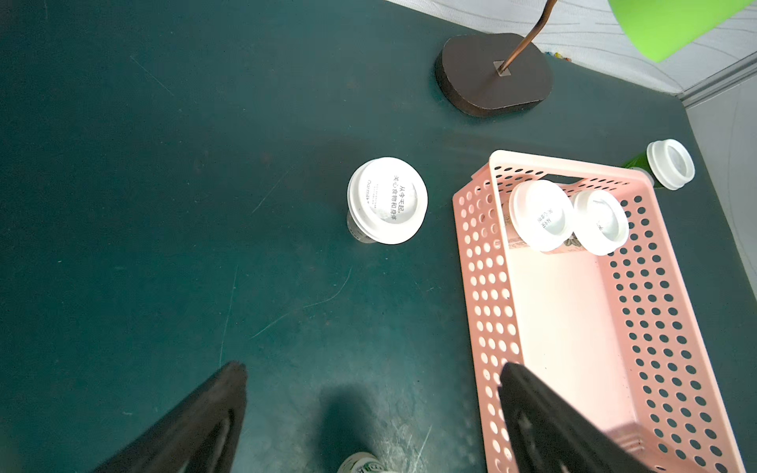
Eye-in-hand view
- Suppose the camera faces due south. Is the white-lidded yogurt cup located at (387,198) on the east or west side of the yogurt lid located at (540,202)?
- east
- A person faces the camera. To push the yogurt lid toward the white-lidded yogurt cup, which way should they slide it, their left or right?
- right
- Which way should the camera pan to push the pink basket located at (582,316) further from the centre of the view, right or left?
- left
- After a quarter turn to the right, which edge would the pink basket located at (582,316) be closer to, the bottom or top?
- bottom
